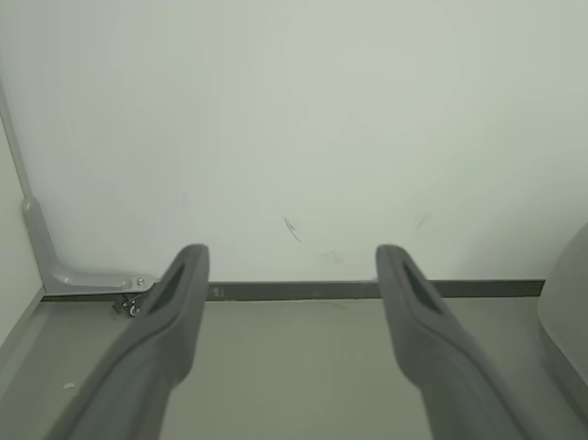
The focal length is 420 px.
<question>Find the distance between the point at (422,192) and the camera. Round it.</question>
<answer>Roughly 34 inches</answer>
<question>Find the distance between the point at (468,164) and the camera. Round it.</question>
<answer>Roughly 33 inches</answer>
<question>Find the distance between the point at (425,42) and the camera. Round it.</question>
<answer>Roughly 28 inches</answer>
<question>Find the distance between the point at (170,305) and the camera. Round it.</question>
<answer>Roughly 3 inches</answer>
